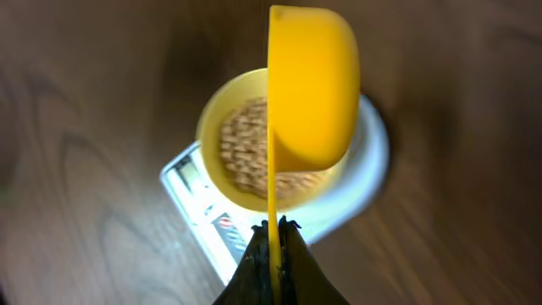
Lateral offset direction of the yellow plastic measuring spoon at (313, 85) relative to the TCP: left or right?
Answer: right
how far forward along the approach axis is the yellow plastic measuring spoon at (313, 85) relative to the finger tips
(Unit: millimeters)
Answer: approx. 28 millimeters
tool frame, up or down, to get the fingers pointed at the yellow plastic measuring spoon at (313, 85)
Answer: up
